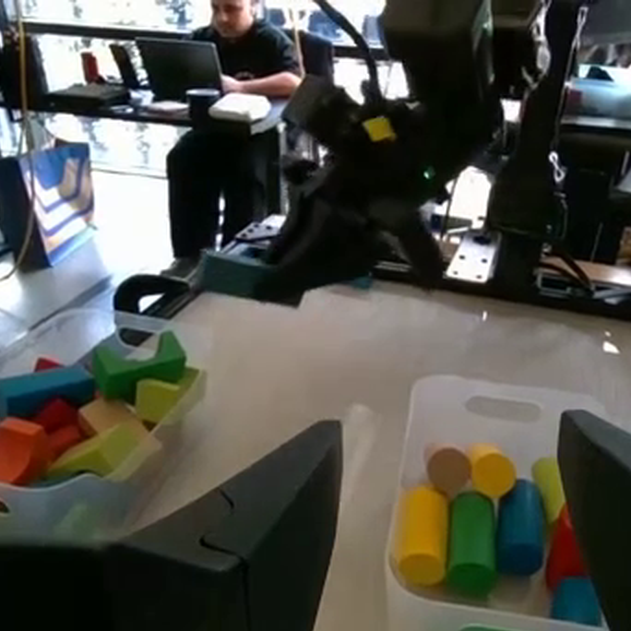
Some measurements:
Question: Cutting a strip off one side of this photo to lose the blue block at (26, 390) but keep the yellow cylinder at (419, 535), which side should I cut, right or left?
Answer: left

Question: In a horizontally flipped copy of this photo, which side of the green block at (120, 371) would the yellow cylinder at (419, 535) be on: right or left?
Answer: left

